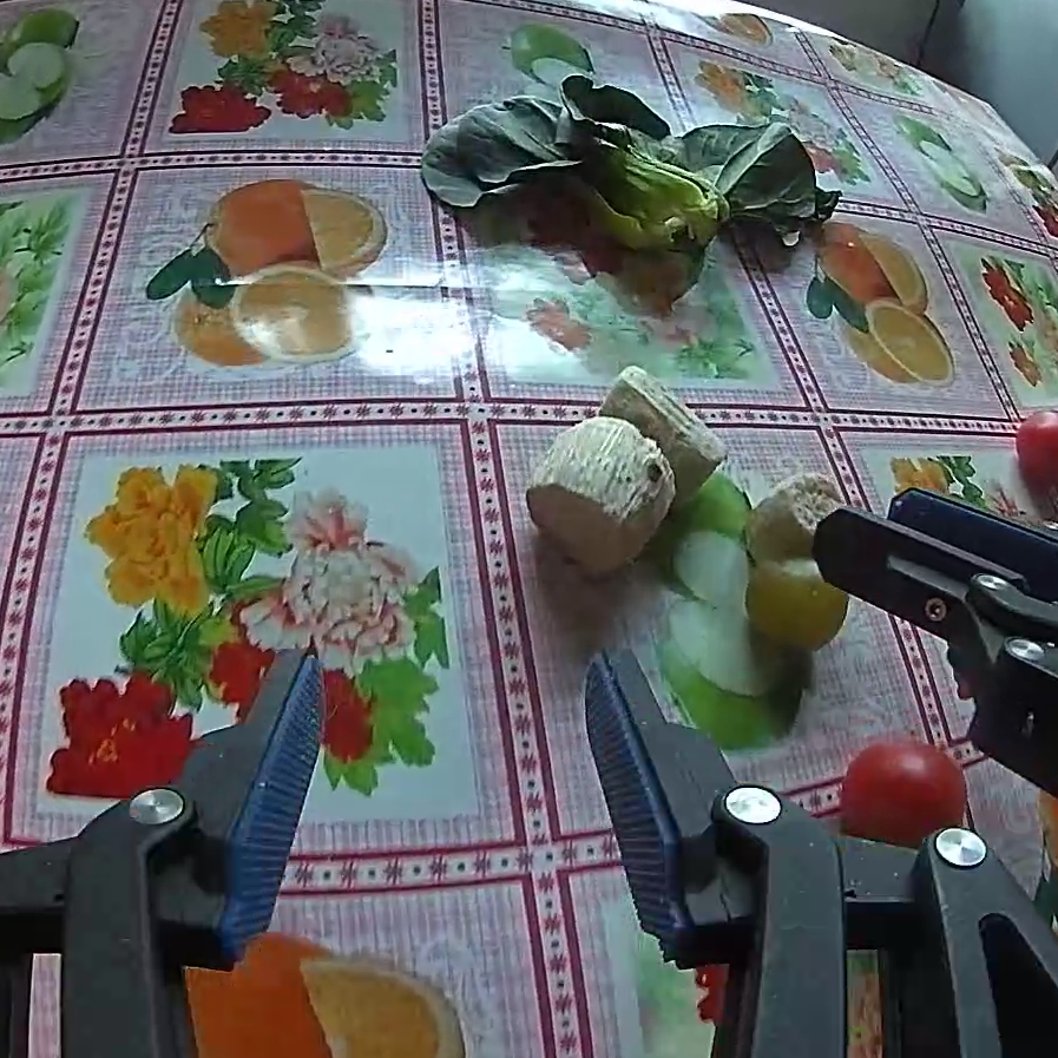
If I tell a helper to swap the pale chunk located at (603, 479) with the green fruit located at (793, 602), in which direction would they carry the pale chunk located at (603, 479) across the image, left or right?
right

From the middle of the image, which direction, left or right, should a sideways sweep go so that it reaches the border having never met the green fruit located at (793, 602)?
left

